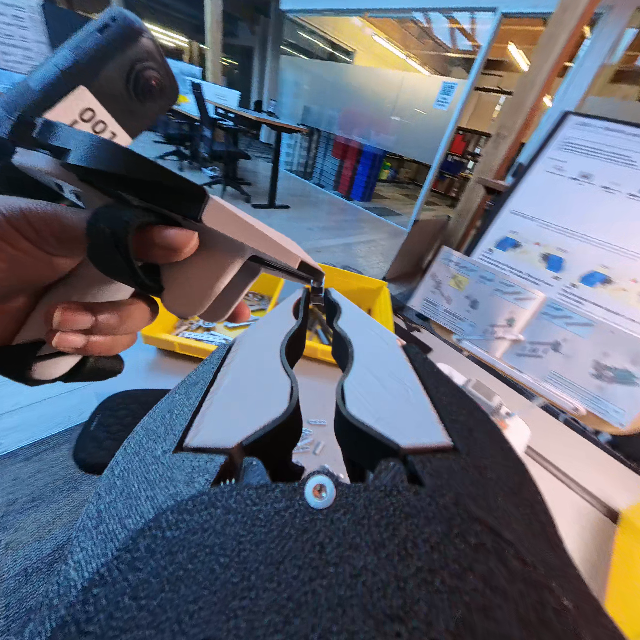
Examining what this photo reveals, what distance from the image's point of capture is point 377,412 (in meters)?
0.072

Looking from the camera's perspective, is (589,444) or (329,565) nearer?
(329,565)

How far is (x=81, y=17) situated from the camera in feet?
7.130

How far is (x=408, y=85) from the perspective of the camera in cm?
365.3

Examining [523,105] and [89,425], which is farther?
[523,105]

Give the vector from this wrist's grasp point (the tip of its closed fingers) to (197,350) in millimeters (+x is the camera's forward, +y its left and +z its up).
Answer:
(344, 227, -70)

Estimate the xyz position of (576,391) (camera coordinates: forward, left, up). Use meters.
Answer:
(0.423, -0.405, -0.113)

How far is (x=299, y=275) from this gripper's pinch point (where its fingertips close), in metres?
0.016

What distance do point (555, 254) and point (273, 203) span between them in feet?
11.594

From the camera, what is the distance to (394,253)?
129.69 inches

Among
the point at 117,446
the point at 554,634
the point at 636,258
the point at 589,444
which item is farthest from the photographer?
the point at 589,444

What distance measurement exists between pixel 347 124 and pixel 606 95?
315.8cm

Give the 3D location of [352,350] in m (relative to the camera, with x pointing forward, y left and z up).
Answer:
(0.094, -0.011, -0.011)

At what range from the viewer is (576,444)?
58.3 centimetres

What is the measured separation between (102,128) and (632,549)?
758 millimetres

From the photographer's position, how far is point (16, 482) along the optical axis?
0.827 metres

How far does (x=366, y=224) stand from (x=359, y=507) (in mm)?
4290

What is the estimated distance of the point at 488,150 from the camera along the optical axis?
7.025 feet

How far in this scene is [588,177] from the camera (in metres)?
0.443

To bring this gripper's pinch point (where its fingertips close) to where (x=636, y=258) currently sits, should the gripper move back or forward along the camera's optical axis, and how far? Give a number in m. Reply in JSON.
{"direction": "forward", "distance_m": 0.246}

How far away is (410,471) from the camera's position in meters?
0.060

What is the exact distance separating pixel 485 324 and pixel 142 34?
0.533 m

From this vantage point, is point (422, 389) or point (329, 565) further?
point (422, 389)

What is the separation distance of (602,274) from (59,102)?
63.2cm

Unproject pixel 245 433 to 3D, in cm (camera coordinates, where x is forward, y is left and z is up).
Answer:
(6.6, 1.8, -2.8)

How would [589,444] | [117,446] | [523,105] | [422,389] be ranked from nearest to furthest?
[422,389] < [117,446] < [589,444] < [523,105]

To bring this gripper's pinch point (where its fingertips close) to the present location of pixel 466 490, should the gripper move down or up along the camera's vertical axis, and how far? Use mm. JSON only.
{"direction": "down", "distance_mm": 50}
